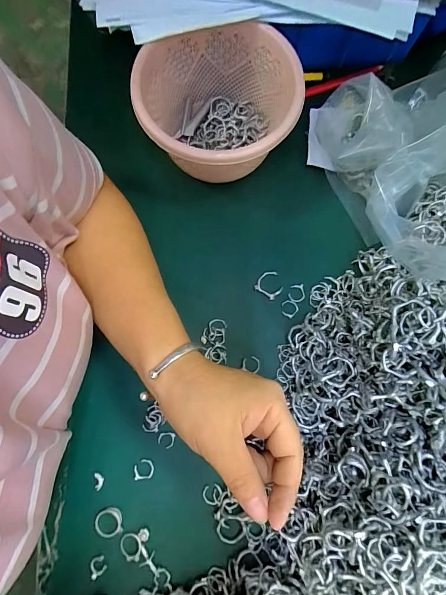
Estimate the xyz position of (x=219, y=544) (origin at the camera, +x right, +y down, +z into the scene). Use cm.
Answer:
(-0.3, 21.9, 29.7)

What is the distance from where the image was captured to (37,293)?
0.20 metres

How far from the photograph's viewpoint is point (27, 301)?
19.6 cm

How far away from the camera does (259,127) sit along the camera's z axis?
1.216ft

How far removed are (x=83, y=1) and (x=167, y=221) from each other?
0.770ft

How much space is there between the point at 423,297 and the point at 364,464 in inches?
5.17

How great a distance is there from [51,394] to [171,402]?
0.292 ft

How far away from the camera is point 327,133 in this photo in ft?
1.17

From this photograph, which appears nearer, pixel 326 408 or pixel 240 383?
pixel 240 383

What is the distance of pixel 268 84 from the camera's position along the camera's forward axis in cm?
34.2

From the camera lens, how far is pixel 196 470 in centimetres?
31.1

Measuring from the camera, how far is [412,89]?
36.8cm

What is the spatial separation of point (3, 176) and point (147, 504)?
0.29 metres

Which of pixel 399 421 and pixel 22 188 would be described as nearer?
pixel 22 188

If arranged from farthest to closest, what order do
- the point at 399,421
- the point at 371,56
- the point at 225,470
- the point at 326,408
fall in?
the point at 371,56 > the point at 326,408 > the point at 399,421 > the point at 225,470

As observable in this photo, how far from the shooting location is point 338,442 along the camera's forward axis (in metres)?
0.28

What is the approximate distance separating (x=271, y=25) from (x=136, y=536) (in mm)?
476

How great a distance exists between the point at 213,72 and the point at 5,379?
35.5cm

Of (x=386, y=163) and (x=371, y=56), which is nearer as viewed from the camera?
(x=386, y=163)

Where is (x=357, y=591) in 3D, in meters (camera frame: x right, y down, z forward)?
(0.092, 0.200, 0.229)

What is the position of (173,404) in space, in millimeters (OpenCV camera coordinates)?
(-32, 69, 215)

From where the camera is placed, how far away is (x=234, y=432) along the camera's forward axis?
202mm

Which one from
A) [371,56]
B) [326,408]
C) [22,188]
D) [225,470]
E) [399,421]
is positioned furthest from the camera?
[371,56]
